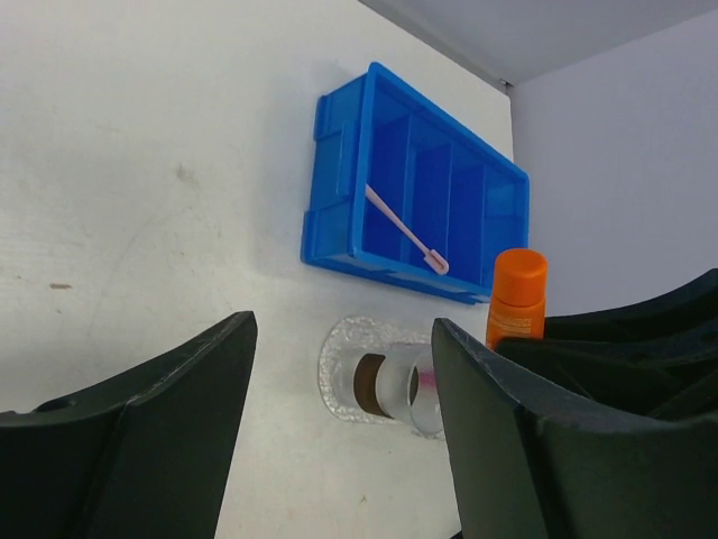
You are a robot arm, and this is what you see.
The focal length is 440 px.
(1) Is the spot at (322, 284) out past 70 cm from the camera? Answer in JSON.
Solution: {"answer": false}
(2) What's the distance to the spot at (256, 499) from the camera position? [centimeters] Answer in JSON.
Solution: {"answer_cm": 39.9}
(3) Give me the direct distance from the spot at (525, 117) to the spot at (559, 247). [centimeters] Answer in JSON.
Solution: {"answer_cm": 26.1}
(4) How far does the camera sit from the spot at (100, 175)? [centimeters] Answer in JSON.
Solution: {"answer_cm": 32.6}
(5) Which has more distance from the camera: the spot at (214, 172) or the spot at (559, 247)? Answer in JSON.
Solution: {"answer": "spot at (559, 247)"}
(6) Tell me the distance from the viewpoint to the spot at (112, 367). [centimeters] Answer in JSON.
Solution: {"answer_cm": 32.4}
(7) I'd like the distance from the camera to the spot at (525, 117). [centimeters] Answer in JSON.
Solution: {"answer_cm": 84.1}
